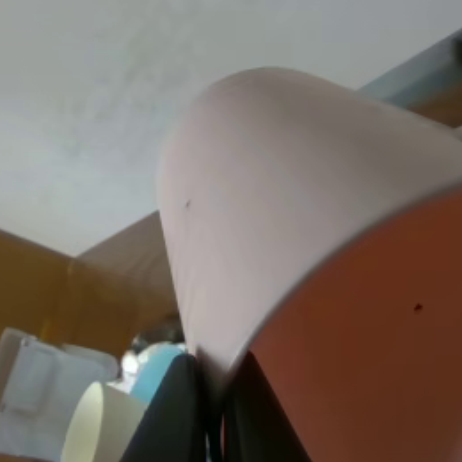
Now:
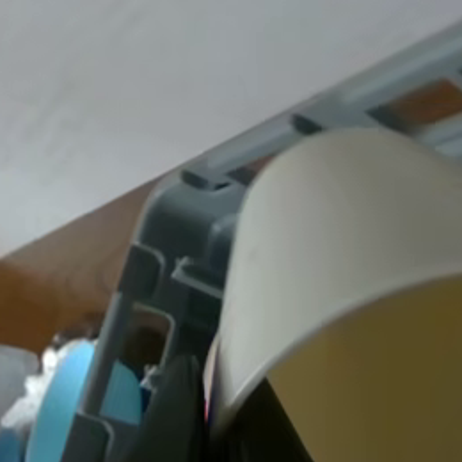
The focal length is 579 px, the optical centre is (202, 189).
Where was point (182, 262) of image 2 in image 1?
hidden
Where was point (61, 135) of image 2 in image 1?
[135, 117]
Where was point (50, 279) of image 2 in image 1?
[127, 277]
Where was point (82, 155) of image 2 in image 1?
[158, 139]
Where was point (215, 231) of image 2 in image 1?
hidden
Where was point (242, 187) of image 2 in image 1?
hidden
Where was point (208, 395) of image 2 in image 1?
on the gripper
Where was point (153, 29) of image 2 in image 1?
out of view
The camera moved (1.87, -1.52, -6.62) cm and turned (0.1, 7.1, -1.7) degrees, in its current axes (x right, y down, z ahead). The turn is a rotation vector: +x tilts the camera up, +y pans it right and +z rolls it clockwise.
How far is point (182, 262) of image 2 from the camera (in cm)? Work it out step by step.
Same point in image 1: hidden, so can't triangulate
Estimated depth ≈ 33.1 cm
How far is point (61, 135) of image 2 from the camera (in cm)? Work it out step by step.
Same point in image 1: (135, 117)
Lens distortion: small
Without the rotation = (135, 117) rotated by (-0.1, -7.1, 1.7) degrees = (63, 113)
Disparity in y = 113 - 135 = -22 px
Pixels from centre = 113 - 189 = -76 px
Depth = (focal length × move down - pixels from centre × move ahead) / disparity = (579 × (-1.52) - (-76) × (-6.62)) / (-22) = (-880.08 - 503.12) / (-22) = -1383.2 / (-22) = 62.9 cm
